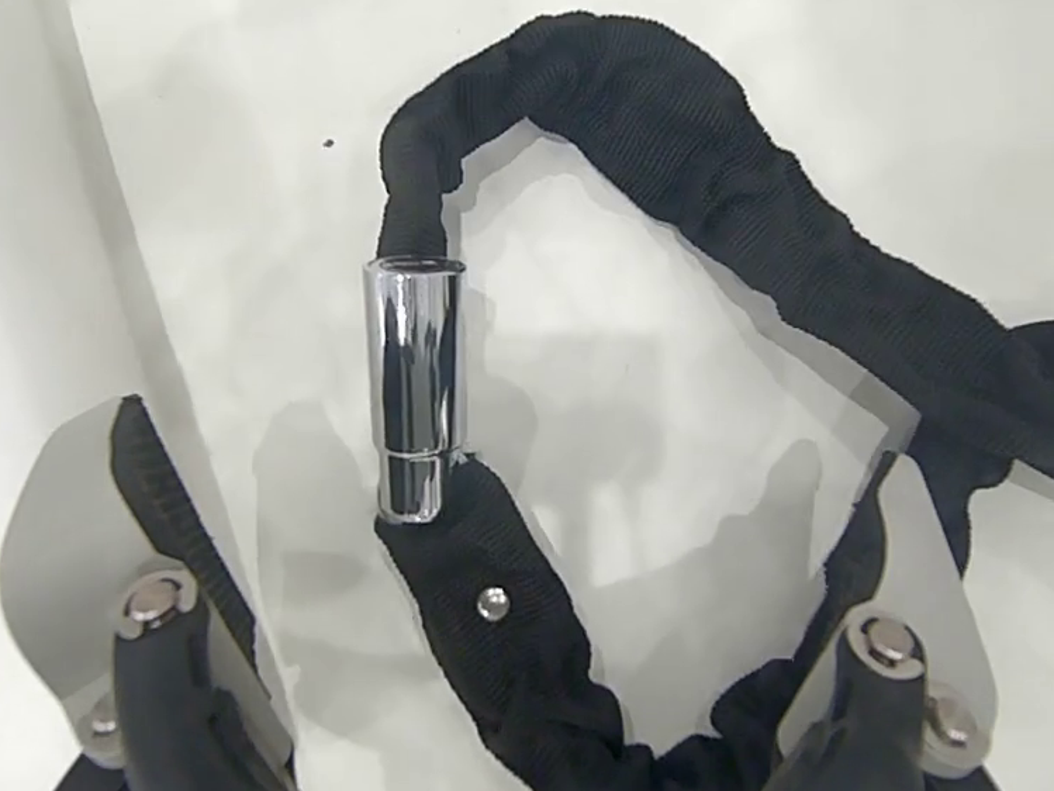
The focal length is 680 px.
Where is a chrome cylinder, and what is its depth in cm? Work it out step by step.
Location: (415, 397)
Opposite edges: (413, 257), (416, 523)
Apparent size = sqrt((416 - 413)^2 + (523 - 257)^2) = 266 px
Real size: about 5.0 cm
Distance = focal length * real size / apparent size = 680 * 5.0 / 266 = 12.8 cm
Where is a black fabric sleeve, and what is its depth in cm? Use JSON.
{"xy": [795, 256], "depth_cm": 14.0}
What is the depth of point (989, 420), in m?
0.13
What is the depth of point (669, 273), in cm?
16.4
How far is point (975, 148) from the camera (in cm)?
16.6
